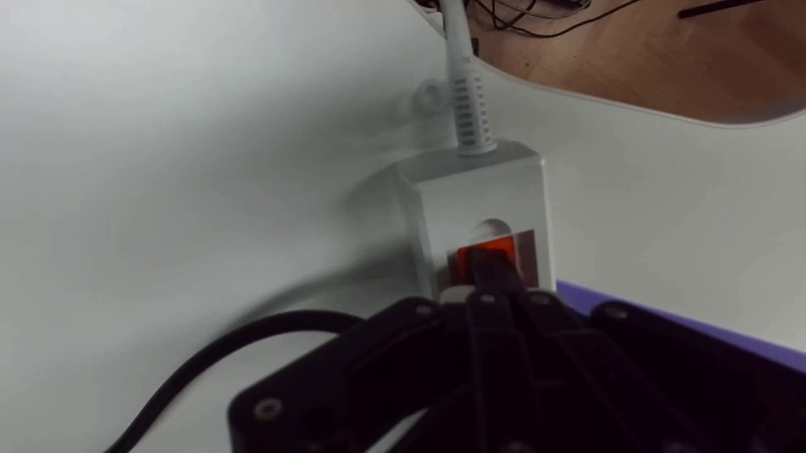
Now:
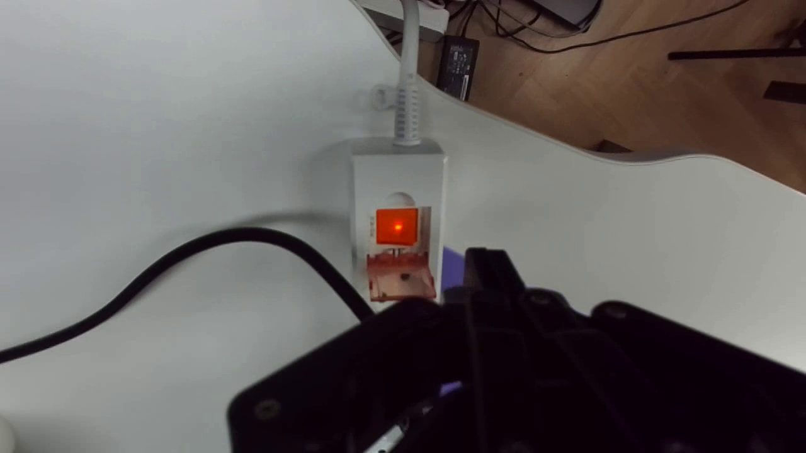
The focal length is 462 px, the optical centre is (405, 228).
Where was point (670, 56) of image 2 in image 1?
[680, 15]
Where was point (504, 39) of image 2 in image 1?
[503, 31]
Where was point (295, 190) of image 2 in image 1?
[335, 242]
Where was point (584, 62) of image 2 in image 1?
[590, 39]
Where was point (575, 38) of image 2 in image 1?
[577, 15]
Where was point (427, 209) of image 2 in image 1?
[527, 234]
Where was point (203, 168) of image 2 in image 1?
[212, 237]
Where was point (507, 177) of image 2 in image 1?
[605, 172]
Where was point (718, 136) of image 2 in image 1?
[747, 89]
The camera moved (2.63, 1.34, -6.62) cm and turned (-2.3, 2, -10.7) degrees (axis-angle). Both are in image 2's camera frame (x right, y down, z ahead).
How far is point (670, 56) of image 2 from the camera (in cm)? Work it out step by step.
Same point in image 1: (680, 15)
Lens distortion: small
Without the rotation = (680, 15) rotated by (2.3, -2, 10.7) degrees = (699, 51)
Parallax in x = 699 - 670 = 29 px
Pixels from centre = 699 - 405 = 294 px
Depth = (focal length × move right - pixels from centre × move ahead) / parallax = (462 × 2.63 - 294 × (-6.62)) / 29 = (1215.06 - (-1946.28)) / 29 = 3161.34 / 29 = 109.0 cm
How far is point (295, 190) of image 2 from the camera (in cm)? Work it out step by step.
Same point in image 1: (335, 242)
Lens distortion: small
Without the rotation = (335, 242) rotated by (2.3, -2, 10.7) degrees = (319, 209)
Parallax in x = 319 - 295 = 24 px
Pixels from centre = 319 - 405 = -86 px
Depth = (focal length × move right - pixels from centre × move ahead) / parallax = (462 × 2.63 - (-86) × (-6.62)) / 24 = (1215.06 - 569.32) / 24 = 645.74 / 24 = 26.9 cm
